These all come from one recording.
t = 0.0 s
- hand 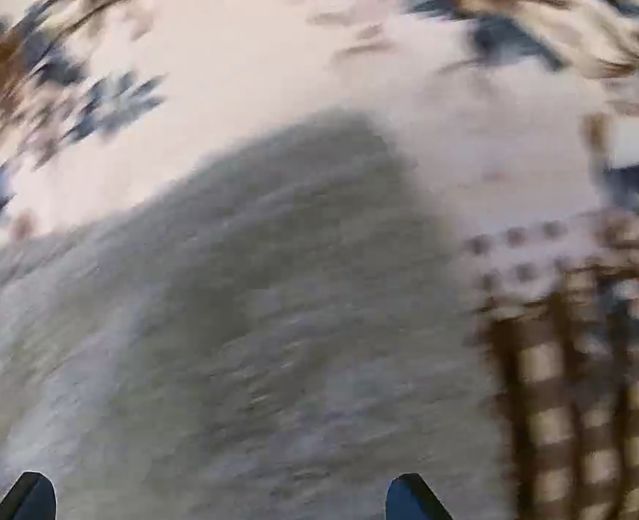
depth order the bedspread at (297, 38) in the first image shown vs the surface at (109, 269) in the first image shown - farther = The bedspread at (297, 38) in the first image shown
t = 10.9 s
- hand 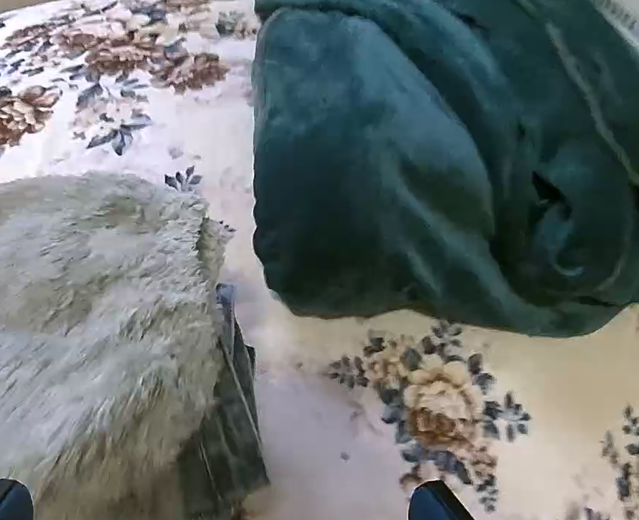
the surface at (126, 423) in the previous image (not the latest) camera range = 16cm
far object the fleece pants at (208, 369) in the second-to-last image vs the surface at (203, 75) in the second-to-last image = The surface at (203, 75) in the second-to-last image
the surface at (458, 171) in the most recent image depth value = 32cm
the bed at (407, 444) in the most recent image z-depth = 36cm
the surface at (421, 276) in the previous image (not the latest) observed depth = 18cm
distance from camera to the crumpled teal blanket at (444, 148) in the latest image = 32cm
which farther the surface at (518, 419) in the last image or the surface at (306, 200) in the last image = The surface at (518, 419) in the last image
